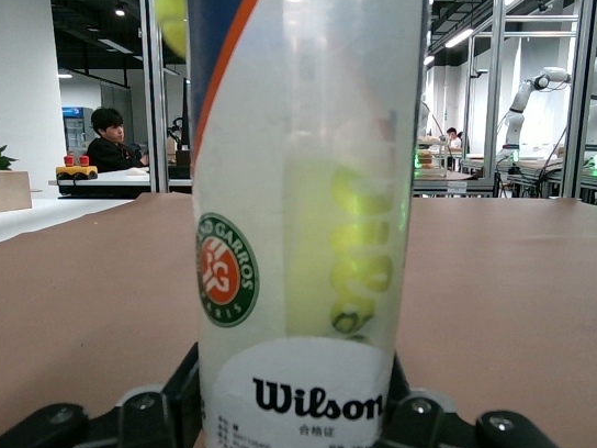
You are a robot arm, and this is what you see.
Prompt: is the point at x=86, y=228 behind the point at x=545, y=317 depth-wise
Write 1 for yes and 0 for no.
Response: 1

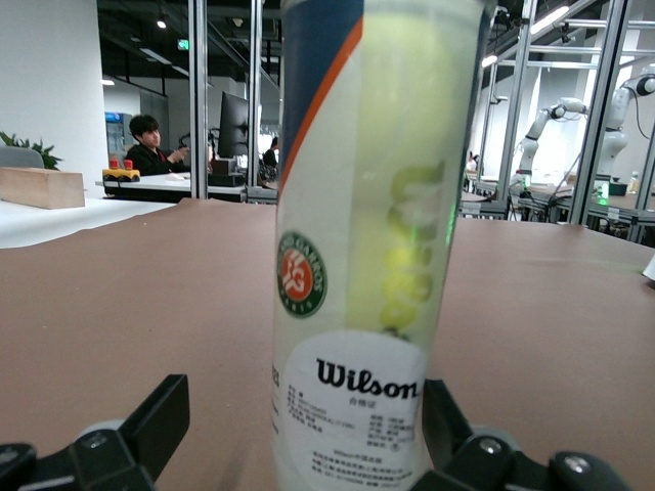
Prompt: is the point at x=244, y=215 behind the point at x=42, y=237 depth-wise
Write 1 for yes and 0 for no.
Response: 1

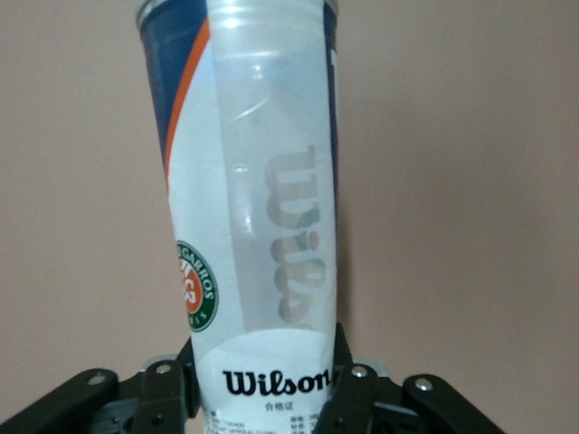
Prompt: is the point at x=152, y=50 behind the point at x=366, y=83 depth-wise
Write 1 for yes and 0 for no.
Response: 0

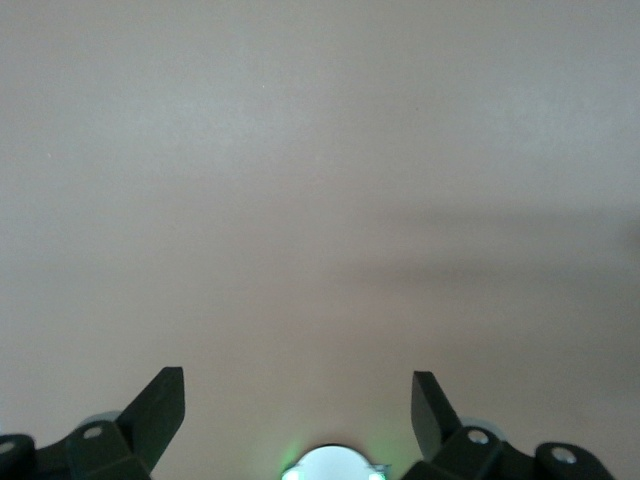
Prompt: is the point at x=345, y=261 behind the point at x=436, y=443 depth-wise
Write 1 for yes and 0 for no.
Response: 1

